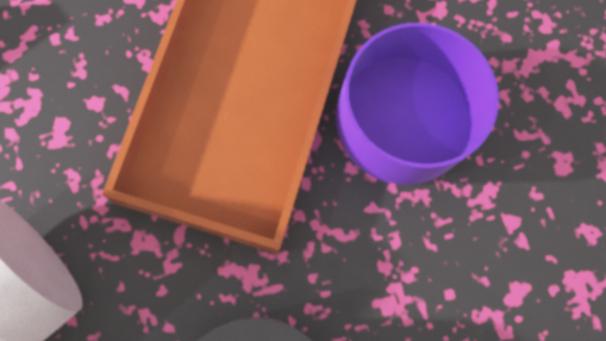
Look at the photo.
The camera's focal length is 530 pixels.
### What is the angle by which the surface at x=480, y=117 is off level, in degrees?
90°

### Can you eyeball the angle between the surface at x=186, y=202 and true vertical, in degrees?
90°

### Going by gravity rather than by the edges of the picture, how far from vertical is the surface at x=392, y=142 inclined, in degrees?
90°

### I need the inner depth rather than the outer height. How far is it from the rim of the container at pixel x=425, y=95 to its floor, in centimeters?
2.2 cm

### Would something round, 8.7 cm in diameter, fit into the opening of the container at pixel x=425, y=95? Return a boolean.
false

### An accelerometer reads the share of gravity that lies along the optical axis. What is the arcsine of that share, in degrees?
75°

